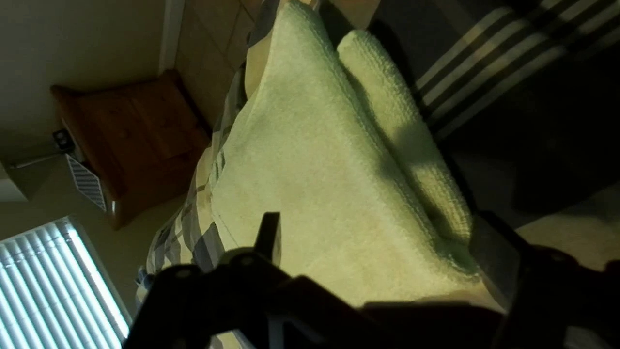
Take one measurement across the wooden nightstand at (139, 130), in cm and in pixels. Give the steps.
Physical size ≈ 65.7 cm
Edge pixels: (84, 157), (189, 106)
Size in pixels = √((189 - 84)² + (157 - 106)²) = 117 px
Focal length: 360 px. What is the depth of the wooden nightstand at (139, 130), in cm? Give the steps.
Distance from the camera = focal length · physical size / size in pixels = 360 · 65.7 / 117 = 202.2 cm
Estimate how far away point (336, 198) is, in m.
0.261
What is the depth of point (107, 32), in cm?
180.1
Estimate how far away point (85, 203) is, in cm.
217.6
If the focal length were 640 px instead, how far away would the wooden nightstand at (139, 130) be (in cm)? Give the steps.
Distance from the camera = focal length · physical size / size in pixels = 640 · 65.7 / 117 = 359.4 cm
